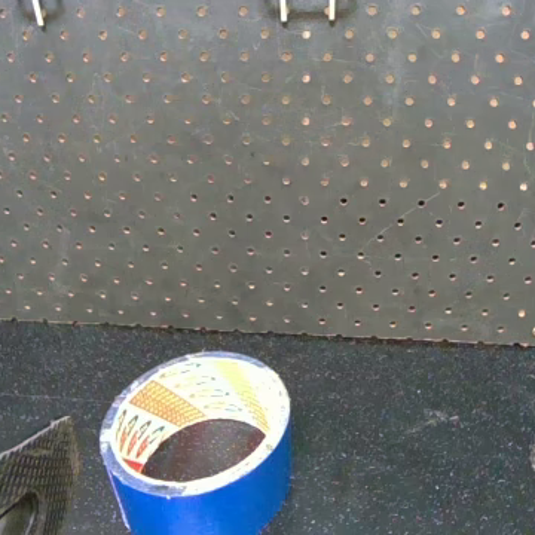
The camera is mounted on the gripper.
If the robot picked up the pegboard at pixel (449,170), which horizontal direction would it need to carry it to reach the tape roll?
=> left
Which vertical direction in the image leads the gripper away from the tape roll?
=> up
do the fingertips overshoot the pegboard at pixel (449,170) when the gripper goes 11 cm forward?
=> no
